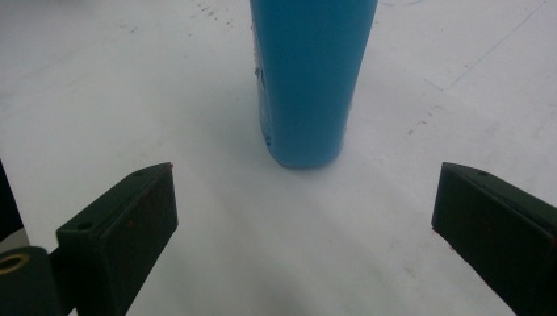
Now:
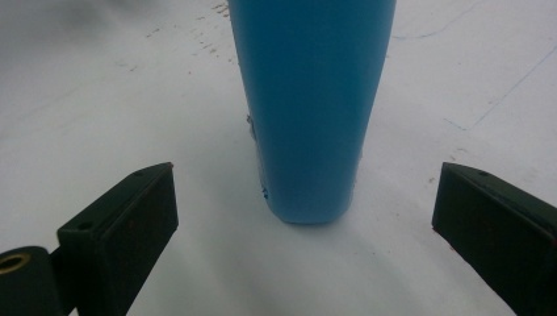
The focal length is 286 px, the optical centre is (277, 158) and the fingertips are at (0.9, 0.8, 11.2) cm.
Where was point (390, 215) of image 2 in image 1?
[375, 160]
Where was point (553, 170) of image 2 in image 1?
[512, 126]
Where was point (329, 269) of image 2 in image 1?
[324, 213]
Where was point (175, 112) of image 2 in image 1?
[178, 74]
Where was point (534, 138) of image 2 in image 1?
[500, 98]
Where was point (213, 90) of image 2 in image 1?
[214, 53]
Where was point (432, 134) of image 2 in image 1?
[414, 94]
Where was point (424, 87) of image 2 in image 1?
[409, 52]
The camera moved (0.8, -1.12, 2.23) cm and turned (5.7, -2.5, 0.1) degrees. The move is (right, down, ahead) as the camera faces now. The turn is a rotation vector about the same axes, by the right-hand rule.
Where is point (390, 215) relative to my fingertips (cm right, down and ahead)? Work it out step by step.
In image 1: (375, 160)
Lens distortion: small
Corrected for the turn = (375, 160) rotated by (-5.7, 2.5, -0.1) degrees = (390, 189)
Shift in y = 189 - 215 = -26 px
Pixels from centre = 189 - 158 = 31 px
Depth = (focal length × move down - pixels from centre × move ahead) / shift = (286 × (-1.12) - 31 × 2.23) / (-26) = (-320.32 - 69.13) / (-26) = -389.45 / (-26) = 15.0 cm
Right of the camera = (x - centre x) × depth / focal length = (390 - 277) × 15.0 / 286 = 5.9 cm
Down from the camera = (y - centre y) × depth / focal length = (215 - 158) × 15.0 / 286 = 3.0 cm
From the fingertips = (right, down, depth) - fingertips = (5.9, 3.0, 15.0) - (0.9, 0.8, 11.2) = (5.0, 2.2, 3.8) cm
Between the fingers? no
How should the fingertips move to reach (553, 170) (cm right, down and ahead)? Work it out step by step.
In image 1: (512, 126)
Lens distortion: small
Corrected for the turn = (512, 126) rotated by (-5.7, 2.5, -0.1) degrees = (532, 153)
Shift in x = 532 - 553 = -21 px
Pixels from centre = 532 - 277 = 255 px
Depth = (focal length × move right - pixels from centre × move ahead) / shift = (286 × 0.8 - 255 × 2.23) / (-21) = (228.8 - 568.65) / (-21) = -339.85 / (-21) = 16.2 cm
Right of the camera ≈ 15.8 cm
Down from the camera ≈ 0.7 cm
From the fingertips = (right, down, depth) - fingertips = (15.8, 0.7, 16.2) - (0.9, 0.8, 11.2) = (14.9, -0.1, 5.0) cm
Between the fingers? no
